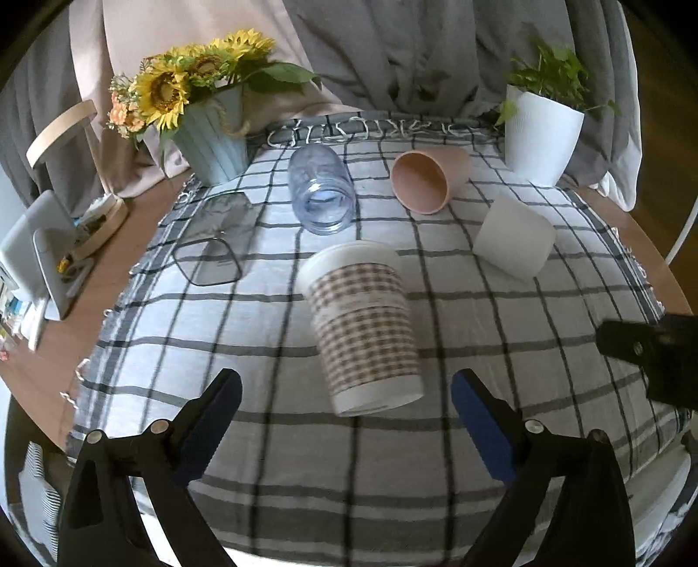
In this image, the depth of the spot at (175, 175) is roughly 20 in.
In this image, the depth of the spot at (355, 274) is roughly 6 in.
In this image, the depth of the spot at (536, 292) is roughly 8 in.
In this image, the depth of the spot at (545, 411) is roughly 5 in.
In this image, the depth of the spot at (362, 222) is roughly 11 in.
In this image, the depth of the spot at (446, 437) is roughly 6 in.
